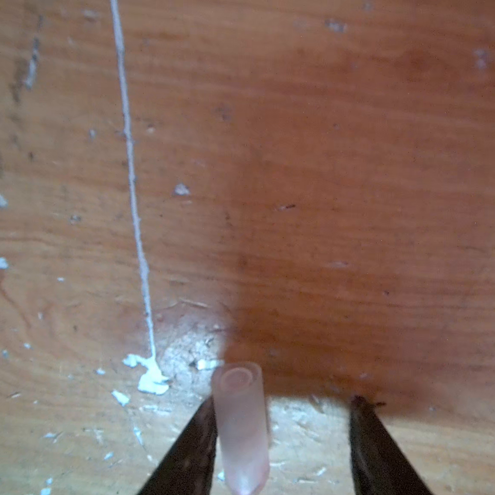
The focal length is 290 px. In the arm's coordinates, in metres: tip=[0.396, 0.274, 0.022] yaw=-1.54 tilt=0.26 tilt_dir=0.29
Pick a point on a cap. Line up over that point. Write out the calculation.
Cap: pixel (242, 427)
Going straight down, the gripper lands at: (280, 405)
Gap right in the image: about -0.010 m
Gap up in the image: about 0.005 m (as if seen from straight overhead; perspective puts the point's pixel below the landing spot)
Image right, in the arm's axes = (cos(yaw), sin(yaw)) = (cos(-1.54), sin(-1.54)) = (0.031, -1.000)
Image up, in the arm's axes = (-sin(yaw), cos(yaw)) = (1.000, 0.031)
Move = gap right * image right + gap up * image up = -0.010 * (0.031, -1.000) + 0.005 * (1.000, 0.031) = (0.005, 0.010) m
Goal = tip + move = (0.396, 0.274) + (0.005, 0.010) = (0.401, 0.284) m
Length of the move = sqrt(0.005^2 + 0.010^2) = 0.011 m
Lined up before moving (within 0.02 m)? 0.011 < 0.02, so yes
